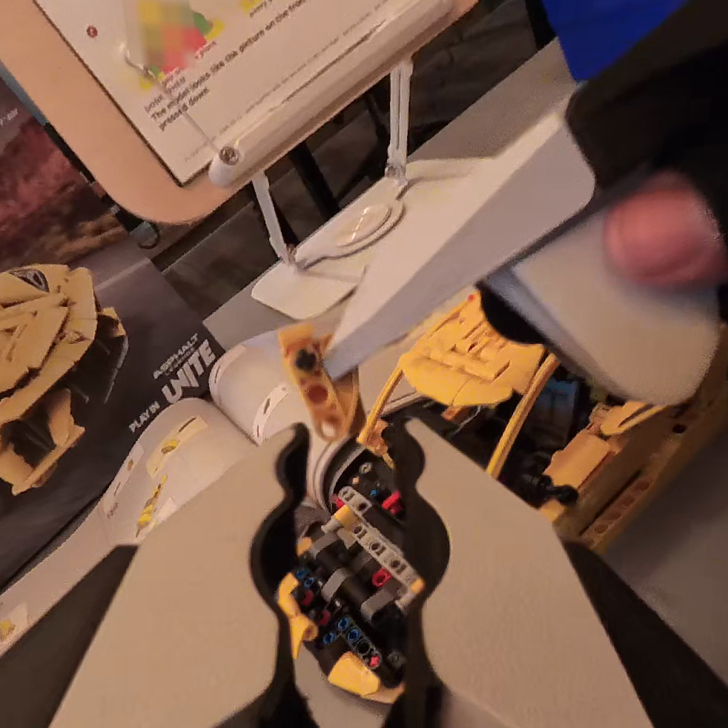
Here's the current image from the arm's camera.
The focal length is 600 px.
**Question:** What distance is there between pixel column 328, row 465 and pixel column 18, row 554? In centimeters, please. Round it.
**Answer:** About 29 centimetres.

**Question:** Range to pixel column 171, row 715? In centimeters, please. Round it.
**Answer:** About 6 centimetres.

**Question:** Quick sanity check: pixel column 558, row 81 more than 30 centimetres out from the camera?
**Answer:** Yes.

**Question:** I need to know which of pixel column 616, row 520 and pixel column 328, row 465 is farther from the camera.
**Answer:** Pixel column 328, row 465.

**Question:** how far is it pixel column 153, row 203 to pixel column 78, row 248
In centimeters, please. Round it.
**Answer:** About 6 centimetres.

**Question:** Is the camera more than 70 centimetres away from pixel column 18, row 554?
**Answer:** No.

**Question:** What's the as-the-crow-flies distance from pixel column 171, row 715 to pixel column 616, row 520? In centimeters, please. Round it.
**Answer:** About 19 centimetres.

